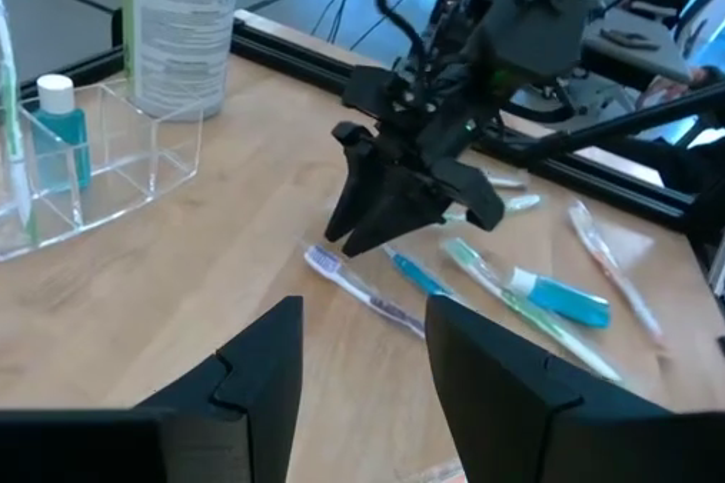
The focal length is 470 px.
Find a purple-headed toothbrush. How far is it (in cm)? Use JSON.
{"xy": [358, 290], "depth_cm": 37.3}
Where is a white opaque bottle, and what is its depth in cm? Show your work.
Position in the image: (180, 40)
Edges: (125, 45), (229, 45)
Apparent size = 229 - 125 = 104 px
Actual size ≈ 10.1 cm
Distance from the camera = focal length × actual size / apparent size = 470 × 10.1 / 104 = 45.6 cm
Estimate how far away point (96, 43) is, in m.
2.419
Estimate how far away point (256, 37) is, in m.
0.684
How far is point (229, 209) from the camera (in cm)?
41.2
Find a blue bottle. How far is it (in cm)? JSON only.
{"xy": [59, 126], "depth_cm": 31.7}
